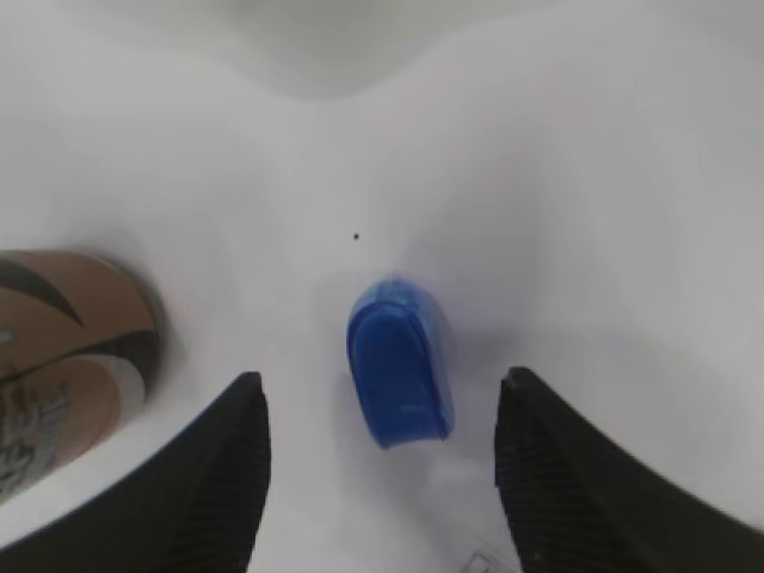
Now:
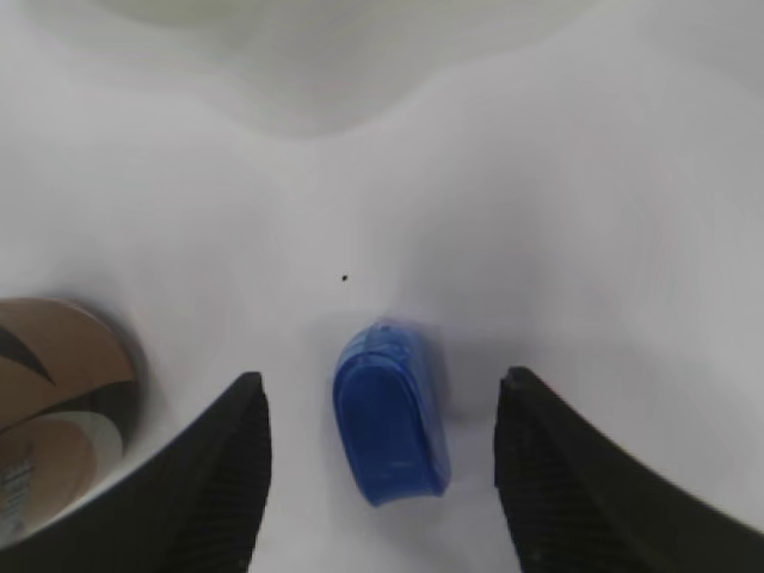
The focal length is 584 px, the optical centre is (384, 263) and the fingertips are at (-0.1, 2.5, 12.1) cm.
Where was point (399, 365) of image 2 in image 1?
[411, 315]
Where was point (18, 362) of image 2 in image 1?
[51, 305]
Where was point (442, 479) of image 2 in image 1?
[447, 424]
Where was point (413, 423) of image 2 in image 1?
[423, 370]
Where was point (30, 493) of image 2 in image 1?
[63, 428]
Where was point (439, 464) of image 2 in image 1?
[445, 410]
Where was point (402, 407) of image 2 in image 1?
[413, 355]
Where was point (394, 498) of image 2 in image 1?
[403, 441]
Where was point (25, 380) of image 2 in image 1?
[58, 322]
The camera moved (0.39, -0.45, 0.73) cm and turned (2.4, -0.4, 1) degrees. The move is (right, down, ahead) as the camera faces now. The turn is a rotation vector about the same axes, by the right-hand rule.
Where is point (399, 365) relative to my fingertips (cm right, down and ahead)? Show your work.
In image 1: (411, 315)
Lens distortion: small
With the camera's turn undone = (411, 315) rotated by (-2.4, 0.4, -1) degrees = (416, 339)
Parallax in y = 339 − 365 = -26 px
Pixels from centre = 339 − 263 = 76 px
Depth = (focal length × move down − pixels from centre × move ahead) / parallax = (584 × (-0.45) − 76 × 0.73) / (-26) = (-262.8 − 55.48) / (-26) = -318.28 / (-26) = 12.2 cm
Right of the camera = (x − centre x) × depth / focal length = (399 − 384) × 12.2 / 584 = 0.3 cm
Down from the camera = (y − centre y) × depth / focal length = (365 − 263) × 12.2 / 584 = 2.1 cm
Offset = (right, down, depth) − fingertips = (0.3, 2.1, 12.2) − (-0.1, 2.5, 12.1) = (0.4, -0.4, 0.1) cm
Would closing now pinch that exact spot? yes
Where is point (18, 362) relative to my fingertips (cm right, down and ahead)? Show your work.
In image 1: (51, 305)
Lens distortion: small
With the camera's turn undone = (51, 305) rotated by (-2.4, 0.4, -1) degrees = (56, 335)
Parallax in x = 56 − 18 = 38 px
Pixels from centre = 56 − 384 = -328 px
Depth = (focal length × move right − pixels from centre × move ahead) / parallax = (584 × 0.39 − (-328) × 0.73) / 38 = (227.76 − (-239.44)) / 38 = 467.2 / 38 = 12.3 cm
Right of the camera = (x − centre x) × depth / focal length = (18 − 384) × 12.3 / 584 = -7.7 cm
Down from the camera = (y − centre y) × depth / focal length = (362 − 263) × 12.3 / 584 = 2.1 cm
Offset = (right, down, depth) − fingertips = (-7.7, 2.1, 12.3) − (-0.1, 2.5, 12.1) = (-7.6, -0.4, 0.2) cm
Would closing now pinch that exact spot? no
